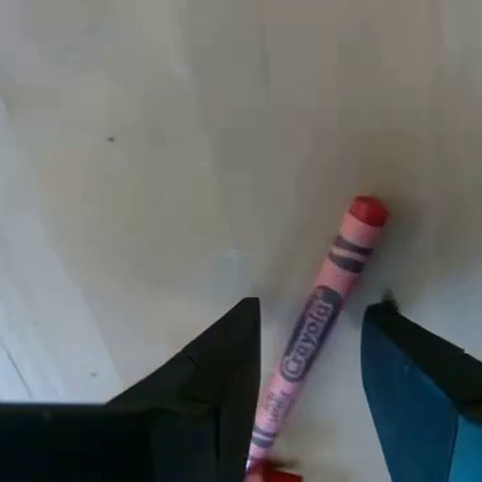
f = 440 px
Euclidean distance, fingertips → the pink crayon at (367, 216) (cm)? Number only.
3.3
